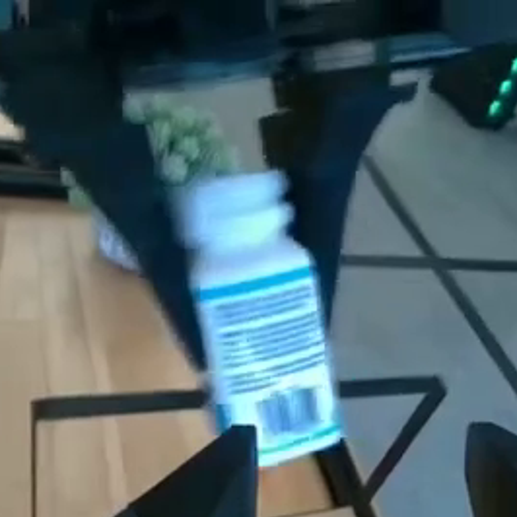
In this image, the depth of the white-capped white bottle at x=255, y=278 is roughly 17.5 centimetres.
The physical width of the white-capped white bottle at x=255, y=278 comes out to 3.4 centimetres.
The overall length of the white-capped white bottle at x=255, y=278 works out to 8.4 centimetres.
